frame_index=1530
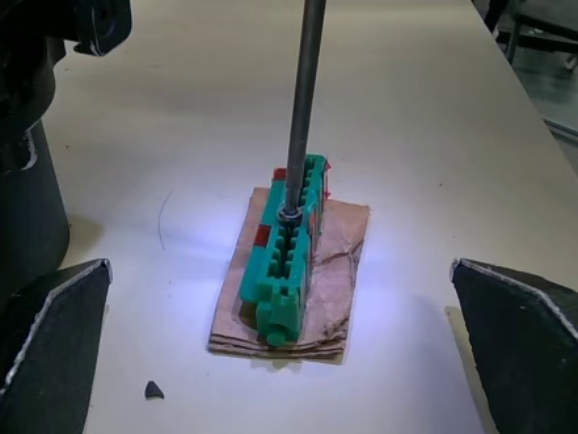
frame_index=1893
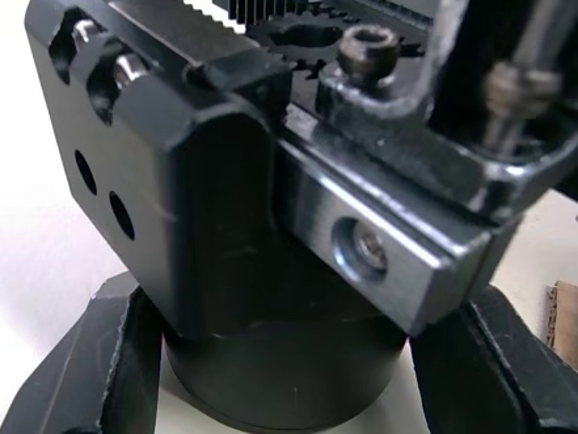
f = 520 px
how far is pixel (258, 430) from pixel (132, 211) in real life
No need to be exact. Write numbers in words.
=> Five centimetres
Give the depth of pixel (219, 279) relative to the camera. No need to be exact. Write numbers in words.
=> Six centimetres
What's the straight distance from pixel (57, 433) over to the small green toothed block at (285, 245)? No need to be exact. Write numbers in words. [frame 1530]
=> Six centimetres
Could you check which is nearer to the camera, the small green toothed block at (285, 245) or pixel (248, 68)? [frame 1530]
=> The small green toothed block at (285, 245)
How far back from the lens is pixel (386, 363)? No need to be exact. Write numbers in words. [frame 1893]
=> Nine centimetres
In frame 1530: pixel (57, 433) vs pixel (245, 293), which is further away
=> Pixel (245, 293)
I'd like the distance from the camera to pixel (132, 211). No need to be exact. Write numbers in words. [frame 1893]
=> Six centimetres
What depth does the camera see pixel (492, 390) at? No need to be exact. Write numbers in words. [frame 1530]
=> Nine centimetres
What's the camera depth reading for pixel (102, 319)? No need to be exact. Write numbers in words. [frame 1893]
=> Seven centimetres
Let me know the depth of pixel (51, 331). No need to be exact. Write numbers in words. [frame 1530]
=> Seven centimetres
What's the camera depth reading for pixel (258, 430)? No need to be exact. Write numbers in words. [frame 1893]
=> Nine centimetres
